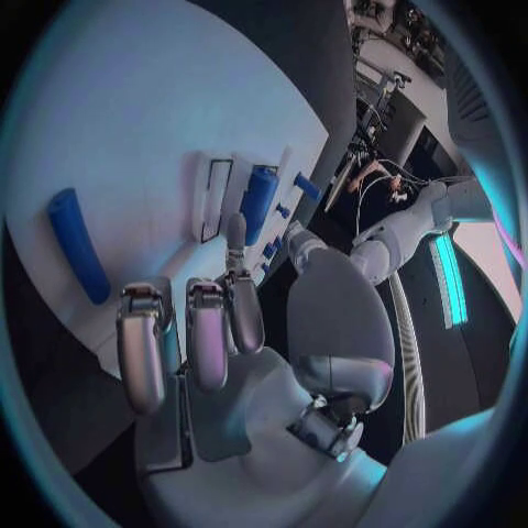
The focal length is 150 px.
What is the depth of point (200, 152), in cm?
7.9
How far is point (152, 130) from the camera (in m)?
0.049
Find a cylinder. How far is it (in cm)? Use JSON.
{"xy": [255, 200], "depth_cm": 11.7}
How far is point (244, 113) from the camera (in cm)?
8.5
